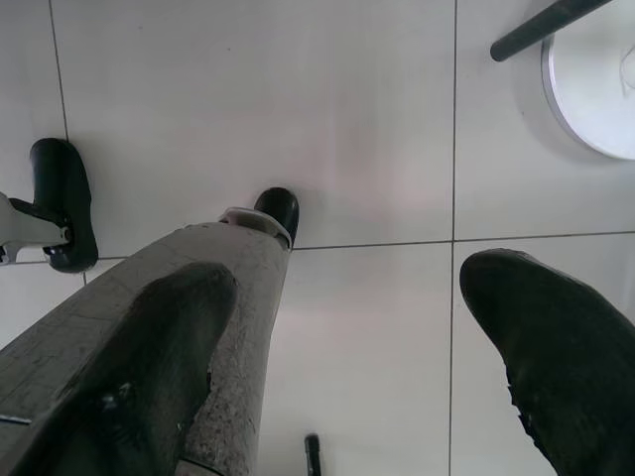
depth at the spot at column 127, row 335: 65 mm.
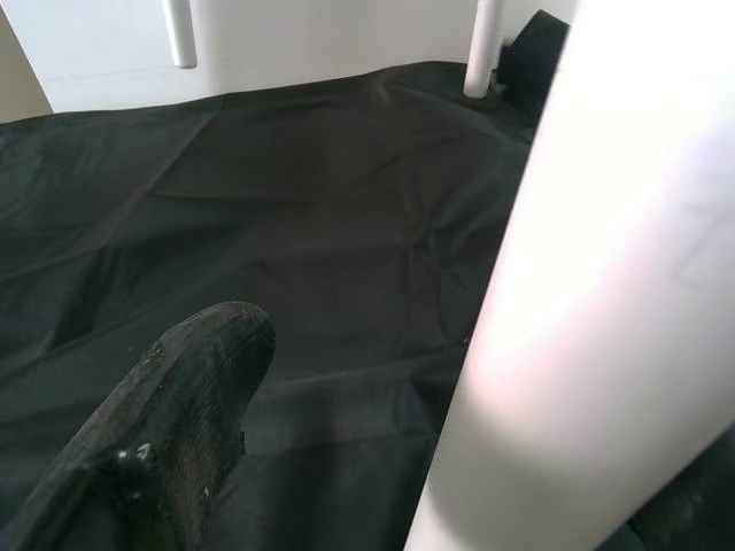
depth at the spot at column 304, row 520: 127 mm.
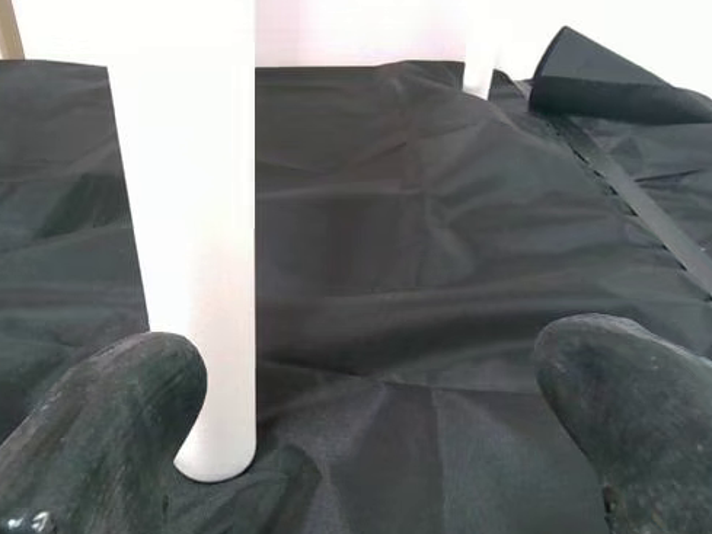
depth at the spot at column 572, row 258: 267 mm.
